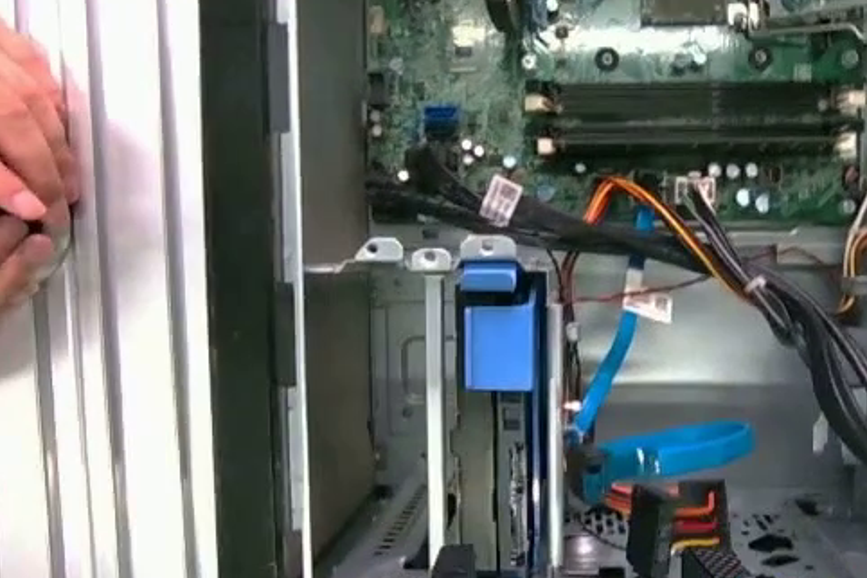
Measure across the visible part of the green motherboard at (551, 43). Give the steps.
Actual span ≈ 24.4 cm
Endpoints: (369, 43), (862, 43)
Apparent span = 862 - 369 = 493 px
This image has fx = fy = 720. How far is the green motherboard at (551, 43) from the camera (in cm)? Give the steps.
Depth = focal length * actual span / apparent span = 720 * 24.4 / 493 = 35.6 cm
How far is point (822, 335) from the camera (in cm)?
28.1
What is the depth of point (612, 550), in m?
0.323
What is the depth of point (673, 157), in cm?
34.9
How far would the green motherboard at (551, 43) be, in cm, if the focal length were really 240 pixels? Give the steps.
Depth = focal length * actual span / apparent span = 240 * 24.4 / 493 = 11.9 cm
